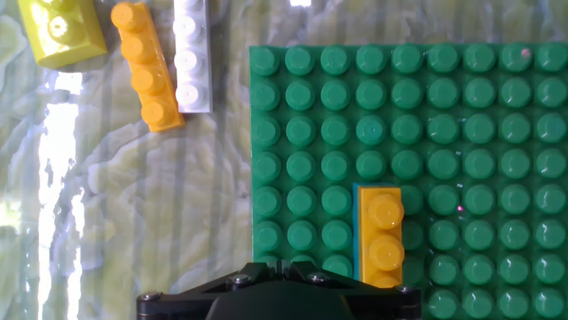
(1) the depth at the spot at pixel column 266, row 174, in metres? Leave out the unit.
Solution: 0.355
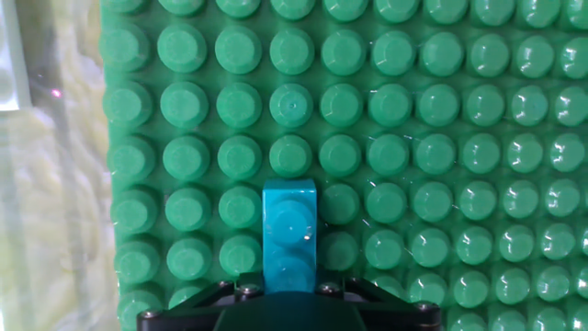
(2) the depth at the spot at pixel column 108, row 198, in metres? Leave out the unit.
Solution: 0.305
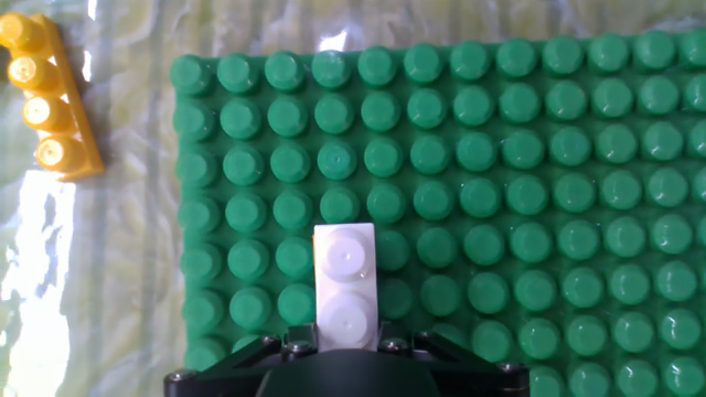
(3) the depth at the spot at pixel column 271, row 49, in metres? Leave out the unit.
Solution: 0.399
